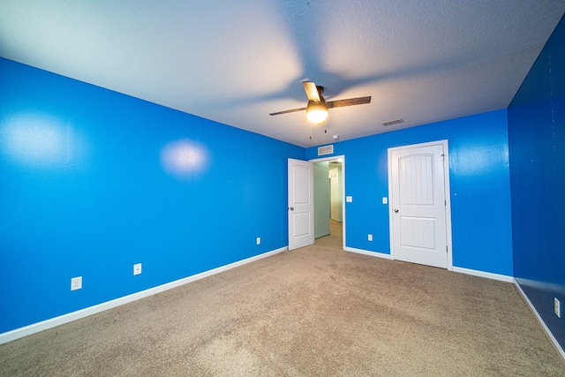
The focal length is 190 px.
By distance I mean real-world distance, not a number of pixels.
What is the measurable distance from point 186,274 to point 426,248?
3975 millimetres

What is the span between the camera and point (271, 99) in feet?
8.00

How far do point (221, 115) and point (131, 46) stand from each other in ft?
4.65

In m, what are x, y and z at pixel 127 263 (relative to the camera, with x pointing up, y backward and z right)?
(-0.90, -2.32, -1.86)

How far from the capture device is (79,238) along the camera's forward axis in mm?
2027

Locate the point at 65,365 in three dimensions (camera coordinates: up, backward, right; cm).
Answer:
(-133, -145, -163)

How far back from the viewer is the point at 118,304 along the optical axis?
2.24 m

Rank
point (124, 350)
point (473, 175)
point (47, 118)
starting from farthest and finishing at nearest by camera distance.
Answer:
1. point (473, 175)
2. point (47, 118)
3. point (124, 350)

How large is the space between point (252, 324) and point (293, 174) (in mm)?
3145

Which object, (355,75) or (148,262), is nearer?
(355,75)

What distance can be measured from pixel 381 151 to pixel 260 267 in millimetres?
3240

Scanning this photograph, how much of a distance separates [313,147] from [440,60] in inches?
128

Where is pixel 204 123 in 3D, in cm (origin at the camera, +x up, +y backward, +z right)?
(104, -309, -125)

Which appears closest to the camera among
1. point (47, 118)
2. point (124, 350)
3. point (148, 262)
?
point (124, 350)

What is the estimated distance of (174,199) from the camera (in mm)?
2736

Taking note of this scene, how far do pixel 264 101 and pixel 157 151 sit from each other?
1.57 meters

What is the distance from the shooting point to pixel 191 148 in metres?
2.93

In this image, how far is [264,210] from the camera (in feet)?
13.1

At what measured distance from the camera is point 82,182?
2059mm

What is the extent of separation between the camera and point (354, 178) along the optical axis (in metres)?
4.26

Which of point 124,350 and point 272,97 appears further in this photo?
point 272,97

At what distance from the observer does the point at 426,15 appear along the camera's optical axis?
131 cm

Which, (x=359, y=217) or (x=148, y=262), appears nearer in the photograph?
(x=148, y=262)
